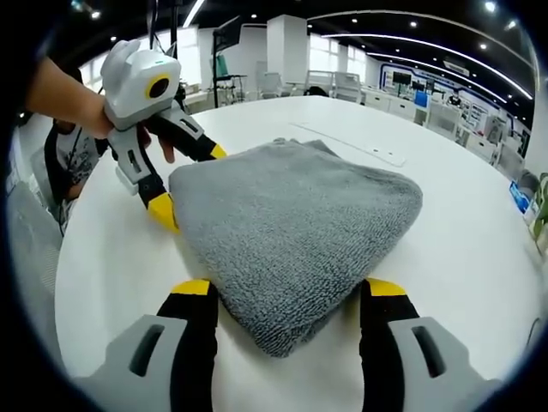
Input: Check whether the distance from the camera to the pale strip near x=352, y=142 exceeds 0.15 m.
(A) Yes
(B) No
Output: A
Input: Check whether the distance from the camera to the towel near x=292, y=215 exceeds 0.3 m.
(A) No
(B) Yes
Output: A
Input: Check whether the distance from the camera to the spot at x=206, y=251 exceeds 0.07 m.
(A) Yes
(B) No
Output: A
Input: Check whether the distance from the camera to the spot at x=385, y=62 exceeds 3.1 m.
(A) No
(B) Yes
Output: B
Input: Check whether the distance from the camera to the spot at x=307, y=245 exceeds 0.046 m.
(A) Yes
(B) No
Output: A
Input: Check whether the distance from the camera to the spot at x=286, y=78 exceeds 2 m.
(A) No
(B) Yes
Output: B
